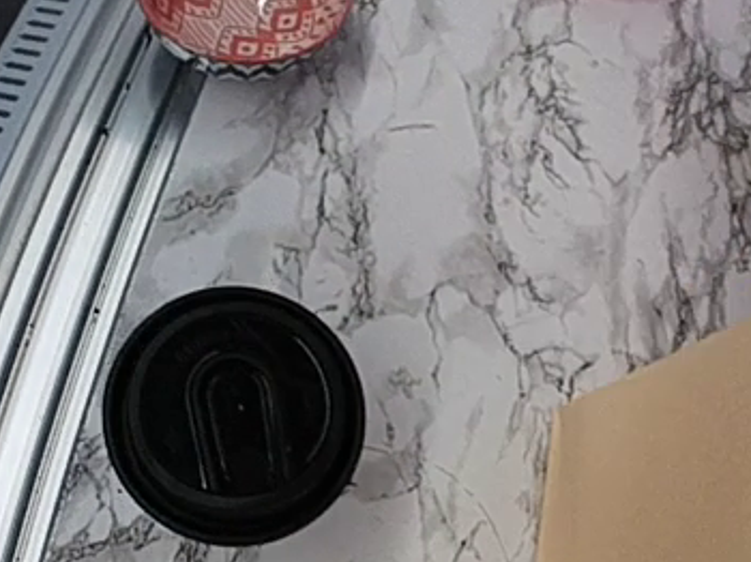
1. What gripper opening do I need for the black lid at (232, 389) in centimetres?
Maybe 8.6 cm.
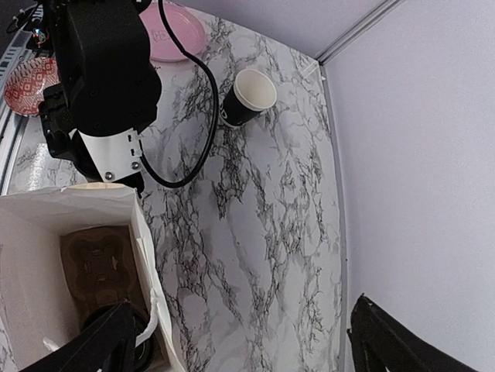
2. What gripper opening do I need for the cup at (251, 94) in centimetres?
Maybe 7.5 cm.
